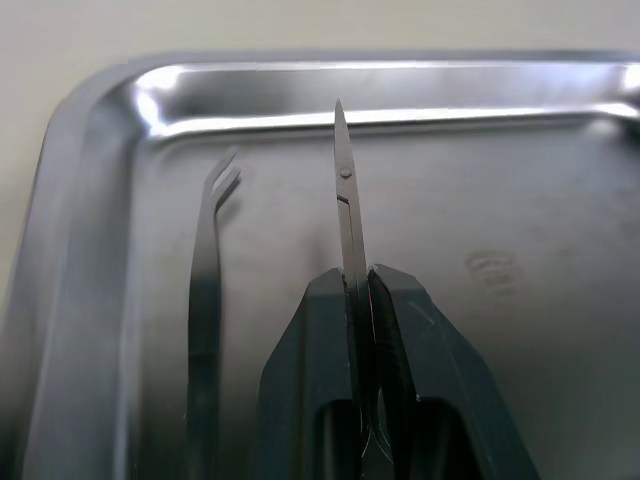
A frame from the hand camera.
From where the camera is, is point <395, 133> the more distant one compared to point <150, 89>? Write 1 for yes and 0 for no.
1

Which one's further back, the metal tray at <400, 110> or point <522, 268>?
metal tray at <400, 110>

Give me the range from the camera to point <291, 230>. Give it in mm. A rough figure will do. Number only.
160

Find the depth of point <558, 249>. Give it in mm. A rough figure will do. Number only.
170

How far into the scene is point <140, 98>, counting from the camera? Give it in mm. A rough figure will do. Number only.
165

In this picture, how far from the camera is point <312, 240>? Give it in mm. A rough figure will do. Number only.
158

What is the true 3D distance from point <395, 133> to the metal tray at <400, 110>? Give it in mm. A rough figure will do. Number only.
15

